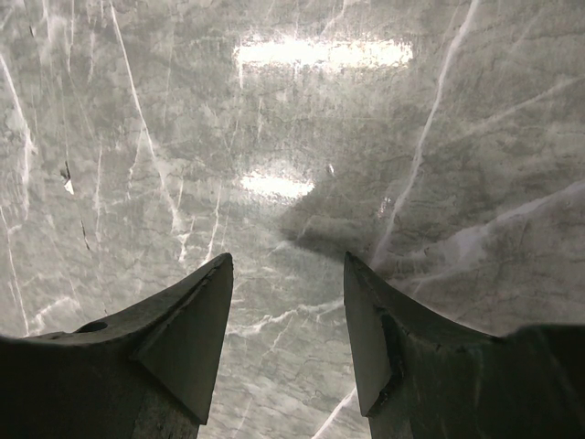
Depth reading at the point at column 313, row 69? Roughly 5.0 inches.
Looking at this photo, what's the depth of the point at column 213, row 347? Looks like 4.6 inches.
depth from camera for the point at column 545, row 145 Maybe 4.1 inches.
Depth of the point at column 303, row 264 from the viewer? Roughly 6.4 inches from the viewpoint.
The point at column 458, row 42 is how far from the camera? It's roughly 4.1 inches from the lens.
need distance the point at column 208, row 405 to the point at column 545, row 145 Around 5.1 inches.
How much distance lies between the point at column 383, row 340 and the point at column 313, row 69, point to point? Roughly 3.7 inches in a straight line.
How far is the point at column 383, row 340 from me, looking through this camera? 2.9 inches, roughly.
